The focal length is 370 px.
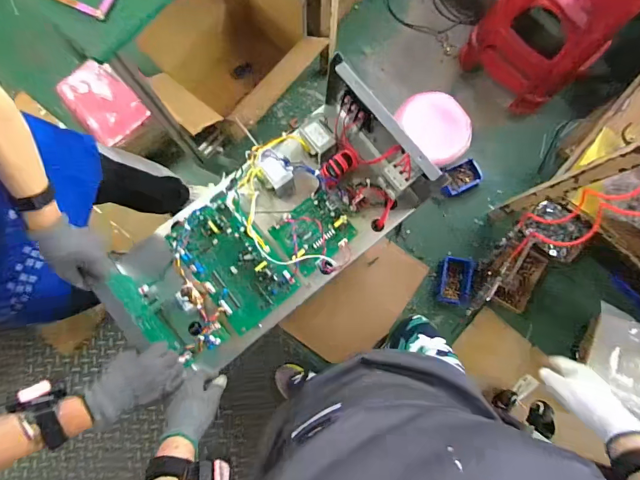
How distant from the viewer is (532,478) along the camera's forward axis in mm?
237

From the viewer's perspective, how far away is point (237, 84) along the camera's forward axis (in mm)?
1448

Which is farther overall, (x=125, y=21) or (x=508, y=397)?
(x=508, y=397)

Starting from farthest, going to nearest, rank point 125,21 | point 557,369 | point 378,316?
point 378,316
point 125,21
point 557,369

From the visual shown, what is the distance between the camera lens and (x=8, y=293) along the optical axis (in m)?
0.747

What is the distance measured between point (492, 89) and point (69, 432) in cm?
165.3

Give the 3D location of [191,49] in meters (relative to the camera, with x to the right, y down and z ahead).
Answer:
(-0.451, -0.669, 1.294)

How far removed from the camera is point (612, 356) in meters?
1.256

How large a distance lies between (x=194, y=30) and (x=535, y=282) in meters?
1.510

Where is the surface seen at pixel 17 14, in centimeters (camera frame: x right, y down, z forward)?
(-122.6, -91.3, 148.9)

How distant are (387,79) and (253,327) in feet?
4.040

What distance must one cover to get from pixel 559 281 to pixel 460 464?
1.364 m

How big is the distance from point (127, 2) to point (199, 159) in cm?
72.2

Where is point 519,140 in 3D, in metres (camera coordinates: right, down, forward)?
(0.818, -0.408, 1.510)

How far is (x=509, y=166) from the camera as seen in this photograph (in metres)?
1.569

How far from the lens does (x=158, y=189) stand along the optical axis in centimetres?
124.5

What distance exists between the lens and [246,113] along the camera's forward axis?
4.376 feet

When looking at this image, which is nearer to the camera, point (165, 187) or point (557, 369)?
point (557, 369)

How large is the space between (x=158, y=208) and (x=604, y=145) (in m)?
1.391

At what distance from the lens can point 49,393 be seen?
0.553 m

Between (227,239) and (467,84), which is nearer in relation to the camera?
(227,239)

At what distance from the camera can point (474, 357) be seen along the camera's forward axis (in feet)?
4.356

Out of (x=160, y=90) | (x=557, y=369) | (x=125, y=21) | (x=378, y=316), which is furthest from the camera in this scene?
(x=378, y=316)
